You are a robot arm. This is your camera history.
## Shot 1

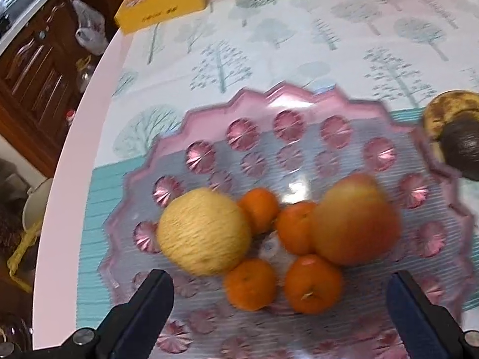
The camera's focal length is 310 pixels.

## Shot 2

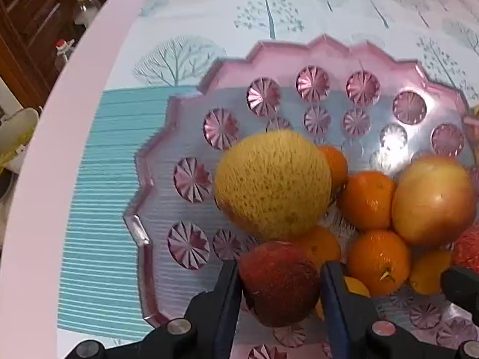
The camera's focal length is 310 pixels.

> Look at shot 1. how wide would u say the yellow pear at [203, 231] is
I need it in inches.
Approximately 2.5 inches
